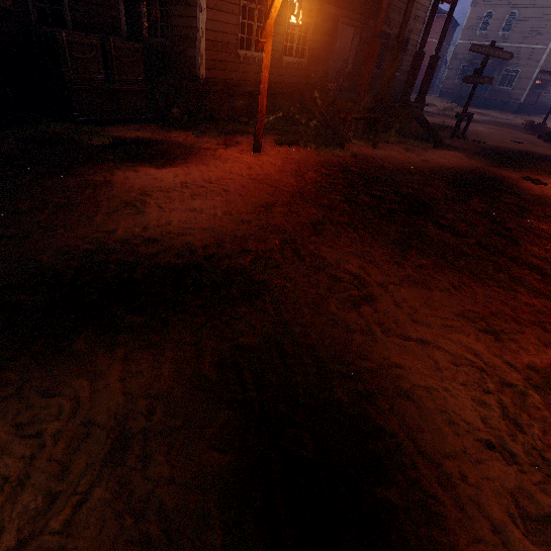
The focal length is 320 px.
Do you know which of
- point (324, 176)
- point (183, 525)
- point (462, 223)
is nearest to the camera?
point (183, 525)

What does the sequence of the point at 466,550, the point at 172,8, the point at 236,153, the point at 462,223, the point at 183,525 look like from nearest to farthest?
the point at 183,525
the point at 466,550
the point at 462,223
the point at 236,153
the point at 172,8

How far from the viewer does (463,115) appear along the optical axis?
14111 mm

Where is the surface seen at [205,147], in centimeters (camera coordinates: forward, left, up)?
(772, 167, 303)

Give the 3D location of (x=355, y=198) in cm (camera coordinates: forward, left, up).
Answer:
(605, -144, 139)

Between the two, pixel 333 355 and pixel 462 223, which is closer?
pixel 333 355

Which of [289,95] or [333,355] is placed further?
[289,95]

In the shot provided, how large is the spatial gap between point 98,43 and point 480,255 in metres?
9.18

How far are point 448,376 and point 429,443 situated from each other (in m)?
0.72

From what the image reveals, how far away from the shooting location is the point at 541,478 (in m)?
2.05

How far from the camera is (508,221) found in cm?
615

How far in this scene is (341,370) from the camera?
254 centimetres

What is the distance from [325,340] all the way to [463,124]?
2114cm

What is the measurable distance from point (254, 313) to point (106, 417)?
145 centimetres

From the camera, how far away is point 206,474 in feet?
5.77

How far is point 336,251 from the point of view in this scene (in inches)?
166

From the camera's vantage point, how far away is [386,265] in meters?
4.11

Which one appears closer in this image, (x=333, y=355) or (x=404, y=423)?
(x=404, y=423)

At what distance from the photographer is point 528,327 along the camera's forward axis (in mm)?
3445

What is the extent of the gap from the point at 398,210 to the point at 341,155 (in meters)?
3.64

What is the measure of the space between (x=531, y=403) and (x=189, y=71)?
1052 centimetres

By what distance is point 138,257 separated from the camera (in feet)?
11.4

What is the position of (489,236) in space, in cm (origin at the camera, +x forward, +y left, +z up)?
(543, -343, 62)
